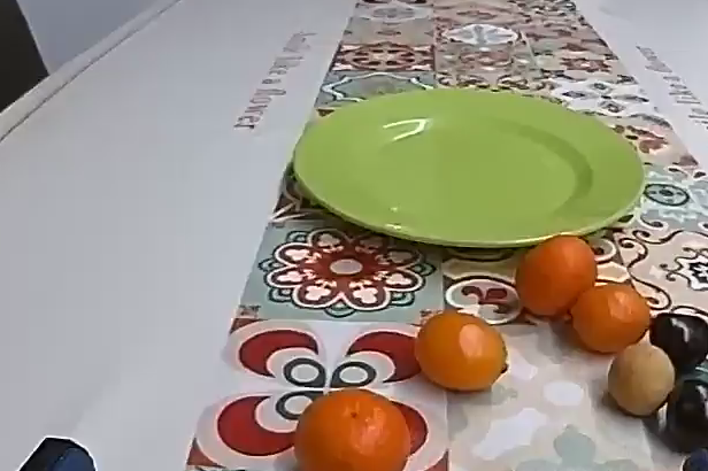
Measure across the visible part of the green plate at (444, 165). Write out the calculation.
Actual size ≈ 21.5 cm
Edges: (294, 168), (643, 168)
Size in the image = 643 - 294 = 349 px
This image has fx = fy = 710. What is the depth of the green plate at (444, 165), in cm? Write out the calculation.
Distance = focal length × actual size / size in the image = 710 × 21.5 / 349 = 43.7 cm
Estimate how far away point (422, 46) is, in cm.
70.6
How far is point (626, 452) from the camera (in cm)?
25.6
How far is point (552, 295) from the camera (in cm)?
31.0
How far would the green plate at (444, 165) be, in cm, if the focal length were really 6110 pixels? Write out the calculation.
Distance = focal length × actual size / size in the image = 6110 × 21.5 / 349 = 376.4 cm
